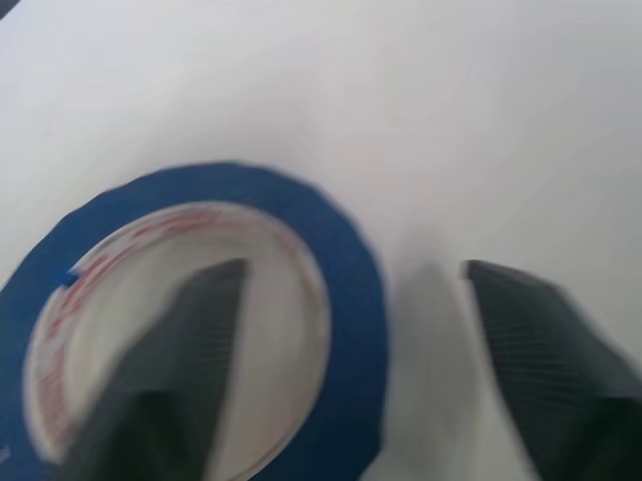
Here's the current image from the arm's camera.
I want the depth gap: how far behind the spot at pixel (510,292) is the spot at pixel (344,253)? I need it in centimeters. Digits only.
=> 4.5
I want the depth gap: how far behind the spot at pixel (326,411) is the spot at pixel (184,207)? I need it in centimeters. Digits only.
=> 3.7
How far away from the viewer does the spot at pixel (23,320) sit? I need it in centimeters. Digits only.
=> 12.4
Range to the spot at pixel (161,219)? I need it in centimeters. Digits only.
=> 13.7
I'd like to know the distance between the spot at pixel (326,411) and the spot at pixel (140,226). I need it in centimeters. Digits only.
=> 8.8
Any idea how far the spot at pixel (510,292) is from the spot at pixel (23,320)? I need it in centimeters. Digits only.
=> 14.1
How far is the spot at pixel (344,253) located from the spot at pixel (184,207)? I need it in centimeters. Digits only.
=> 5.8
